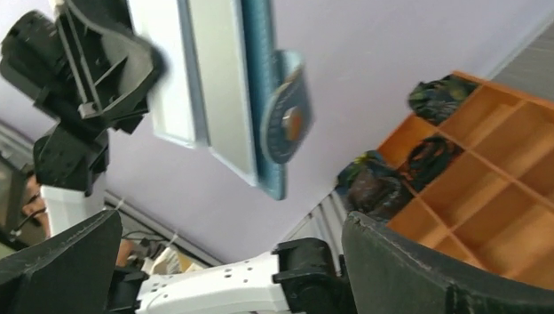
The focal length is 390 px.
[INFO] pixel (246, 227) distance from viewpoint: 82.2 centimetres
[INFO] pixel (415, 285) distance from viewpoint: 9.1 centimetres
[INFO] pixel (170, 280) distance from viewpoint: 49.8 centimetres
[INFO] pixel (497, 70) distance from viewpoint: 64.7 centimetres
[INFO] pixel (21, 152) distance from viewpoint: 67.4 centimetres
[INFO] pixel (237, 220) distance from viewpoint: 81.2 centimetres
